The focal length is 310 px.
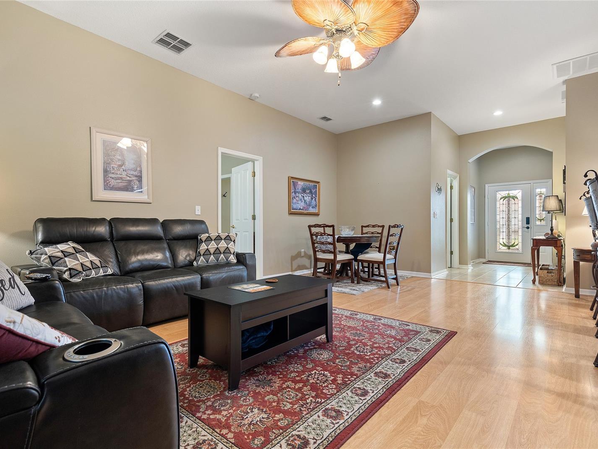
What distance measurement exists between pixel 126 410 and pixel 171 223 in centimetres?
307

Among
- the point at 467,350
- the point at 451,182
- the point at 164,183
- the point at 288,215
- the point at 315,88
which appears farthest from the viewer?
the point at 451,182

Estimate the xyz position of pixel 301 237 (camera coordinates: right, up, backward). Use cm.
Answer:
(3, -25, -593)

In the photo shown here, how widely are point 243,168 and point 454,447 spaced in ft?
15.3

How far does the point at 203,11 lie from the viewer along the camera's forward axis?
288 cm

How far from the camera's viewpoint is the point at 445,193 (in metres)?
6.25

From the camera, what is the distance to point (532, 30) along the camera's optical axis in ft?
10.7

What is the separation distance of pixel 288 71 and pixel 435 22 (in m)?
1.77

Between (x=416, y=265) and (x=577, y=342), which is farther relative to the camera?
(x=416, y=265)

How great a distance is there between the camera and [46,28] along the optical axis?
9.52ft

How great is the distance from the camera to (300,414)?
1523mm

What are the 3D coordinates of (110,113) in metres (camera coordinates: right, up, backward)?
(-2.07, 1.21, -3.36)

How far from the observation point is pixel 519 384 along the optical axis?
1.84m

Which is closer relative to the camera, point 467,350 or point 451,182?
point 467,350

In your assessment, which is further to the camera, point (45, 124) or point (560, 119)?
point (560, 119)

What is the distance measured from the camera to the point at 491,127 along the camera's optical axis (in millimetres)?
6452

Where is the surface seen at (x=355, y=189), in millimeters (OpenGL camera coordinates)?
(1171, 725, -6571)

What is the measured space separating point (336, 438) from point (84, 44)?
4.06m

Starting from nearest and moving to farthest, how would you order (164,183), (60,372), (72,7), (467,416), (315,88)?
(60,372) → (467,416) → (72,7) → (164,183) → (315,88)

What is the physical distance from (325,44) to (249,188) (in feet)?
8.80

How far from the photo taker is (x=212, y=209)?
173 inches

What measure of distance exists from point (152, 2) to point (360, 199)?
4.76 metres

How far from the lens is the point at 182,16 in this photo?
2.95 m
